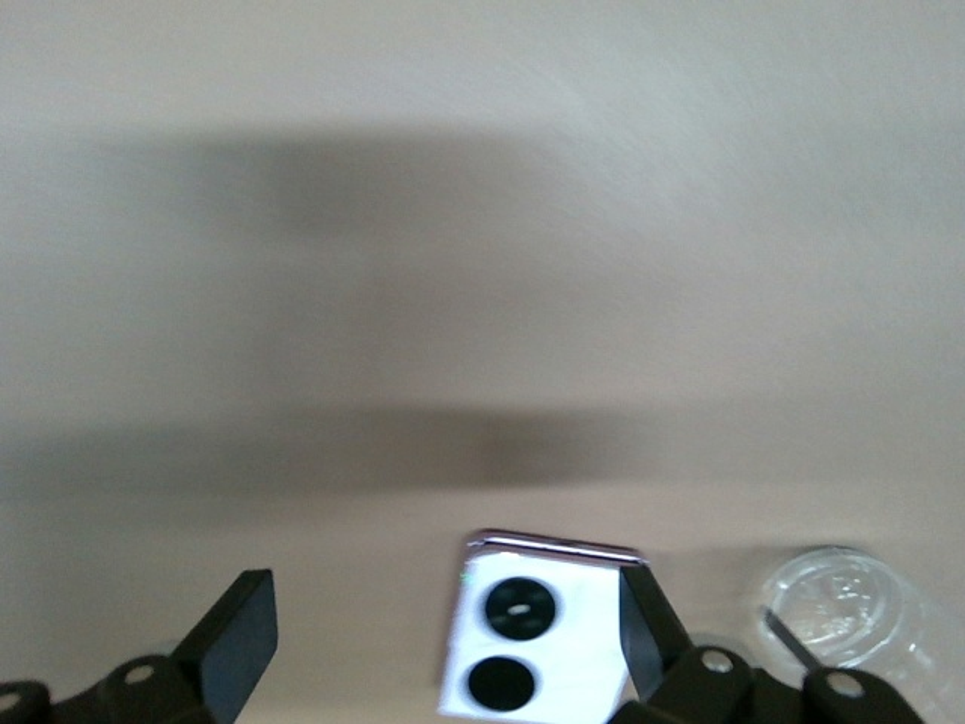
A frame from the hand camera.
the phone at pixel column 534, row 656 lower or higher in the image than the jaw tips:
lower
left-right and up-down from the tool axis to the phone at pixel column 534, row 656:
right by 3.2 centimeters; down by 7.0 centimeters
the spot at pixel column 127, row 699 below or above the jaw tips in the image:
below
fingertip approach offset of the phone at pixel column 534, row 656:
6.9 centimeters
